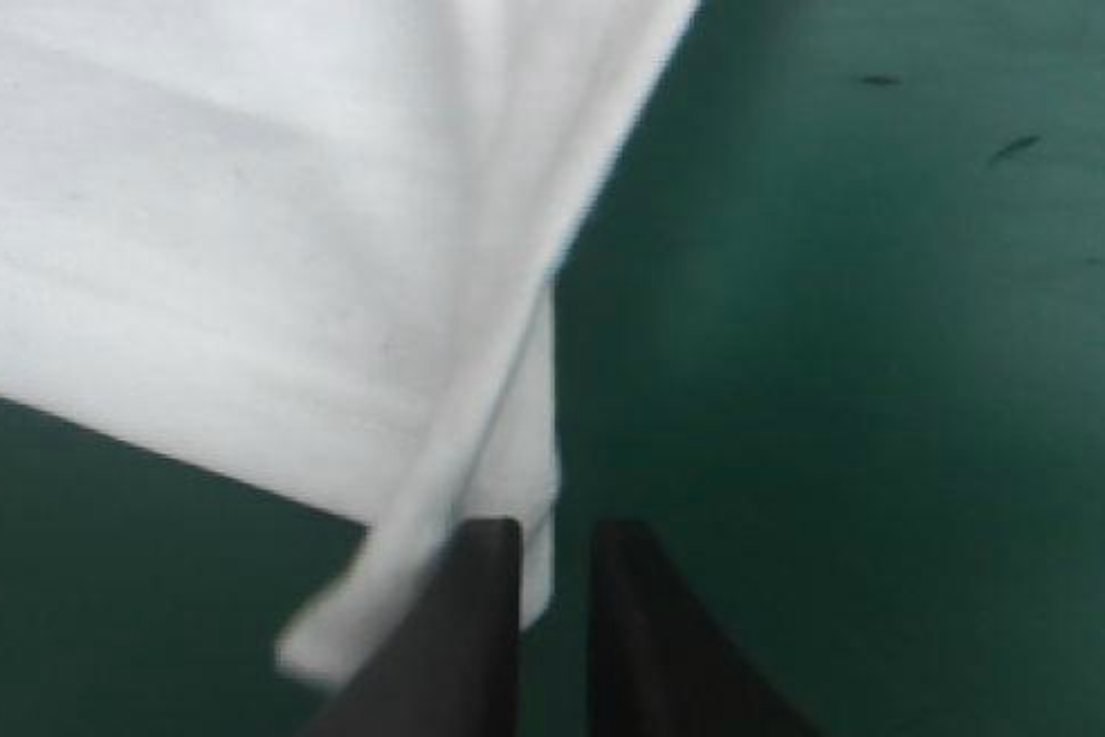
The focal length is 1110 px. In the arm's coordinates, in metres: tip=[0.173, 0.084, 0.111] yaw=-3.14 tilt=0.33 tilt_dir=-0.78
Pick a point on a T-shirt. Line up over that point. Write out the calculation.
T-shirt: at (225, 124)
Spot straight below the gripper: (607, 509)
Offset right in the image ≈ -0.056 m
Offset up in the image ≈ 0.052 m
Image right, in the arm's axes = (cos(yaw), sin(yaw)) = (cos(-3.14), sin(-3.14)) = (-1.000, -0.002)
Image up, in the arm's axes = (-sin(yaw), cos(yaw)) = (0.002, -1.000)
Move = offset right · image right + offset up · image up = -0.056 · (-1.000, -0.002) + 0.052 · (0.002, -1.000) = (0.056, -0.052) m
Target = tip + move = (0.173, 0.084) + (0.056, -0.052) = (0.229, 0.032) m
Length of the move = √(0.056² + (-0.052)²) = 0.076 m
Lined up to begin with (within 0.02 m)? 0.076 ≥ 0.02, so no
